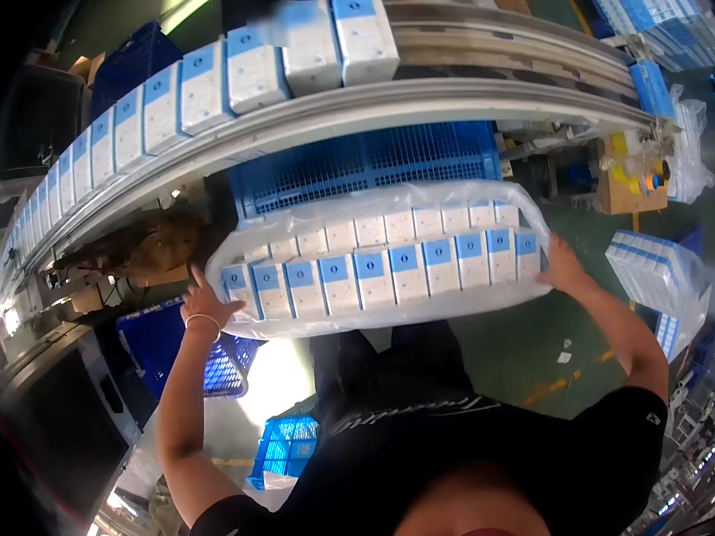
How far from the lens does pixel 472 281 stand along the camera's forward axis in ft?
1.70

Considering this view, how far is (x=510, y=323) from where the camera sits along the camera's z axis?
1.52 metres

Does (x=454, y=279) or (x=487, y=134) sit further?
(x=487, y=134)

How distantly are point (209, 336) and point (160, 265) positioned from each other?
69.2cm

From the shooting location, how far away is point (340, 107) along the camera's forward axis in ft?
1.10

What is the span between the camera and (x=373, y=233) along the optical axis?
58.8 cm

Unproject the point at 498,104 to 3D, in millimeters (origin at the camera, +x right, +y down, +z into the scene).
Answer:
(216, -262, 336)

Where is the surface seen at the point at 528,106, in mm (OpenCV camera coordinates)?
(278, -277, 336)

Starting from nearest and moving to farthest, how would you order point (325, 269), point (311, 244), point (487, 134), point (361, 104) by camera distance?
point (361, 104) → point (325, 269) → point (311, 244) → point (487, 134)

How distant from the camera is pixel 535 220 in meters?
0.47

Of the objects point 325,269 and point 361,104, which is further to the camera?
point 325,269

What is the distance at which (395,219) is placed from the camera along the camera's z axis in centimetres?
58.4

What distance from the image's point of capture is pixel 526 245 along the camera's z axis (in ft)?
1.63

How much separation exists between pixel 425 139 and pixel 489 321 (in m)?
1.26

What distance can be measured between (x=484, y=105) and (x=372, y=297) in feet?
1.31

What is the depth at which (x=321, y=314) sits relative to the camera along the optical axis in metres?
0.53

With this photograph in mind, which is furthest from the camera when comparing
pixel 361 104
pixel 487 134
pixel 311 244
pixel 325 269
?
pixel 487 134

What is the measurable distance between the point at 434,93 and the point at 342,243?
361 mm

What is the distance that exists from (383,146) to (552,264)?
534 millimetres

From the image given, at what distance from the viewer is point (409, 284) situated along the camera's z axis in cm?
51.8

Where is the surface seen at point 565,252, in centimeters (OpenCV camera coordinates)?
(40.7, -3.3, 42.9)

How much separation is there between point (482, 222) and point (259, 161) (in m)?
0.62
